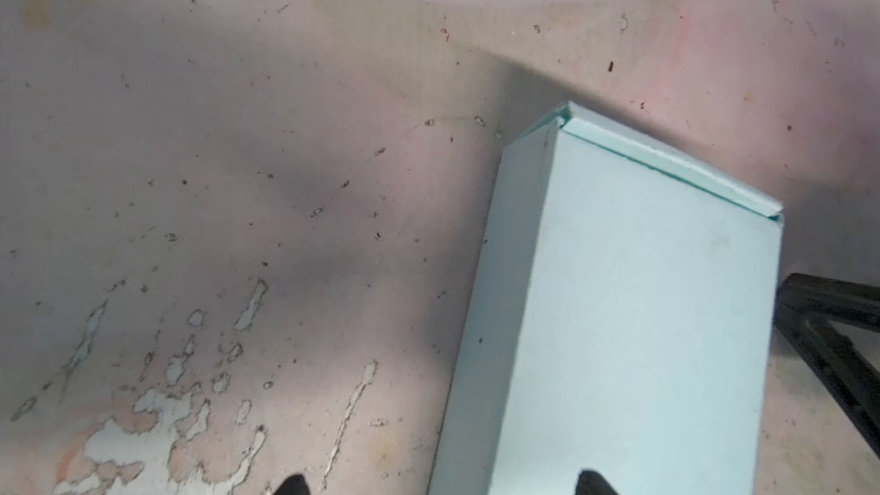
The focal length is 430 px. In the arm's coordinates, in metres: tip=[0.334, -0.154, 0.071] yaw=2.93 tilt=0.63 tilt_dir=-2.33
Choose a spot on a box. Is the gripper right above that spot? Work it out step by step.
Box: at (610, 375)
Spot straight below the gripper: (371, 407)
Gap right in the picture ≈ 0.067 m
Gap up in the picture ≈ 0.014 m
Picture right, in the arm's axes = (cos(yaw), sin(yaw)) = (cos(2.93), sin(2.93)) = (-0.978, 0.210)
Picture up, in the arm's axes = (-sin(yaw), cos(yaw)) = (-0.210, -0.978)
Move = gap right × picture right + gap up × picture up = 0.067 × (-0.978, 0.210) + 0.014 × (-0.210, -0.978) = (-0.068, 0.000) m
Target = tip + move = (0.334, -0.154) + (-0.068, 0.000) = (0.266, -0.154) m
Distance to move = √((-0.068)² + 0.000²) = 0.068 m
Lined up (within 0.02 m)? 0.068 ≥ 0.02, so no
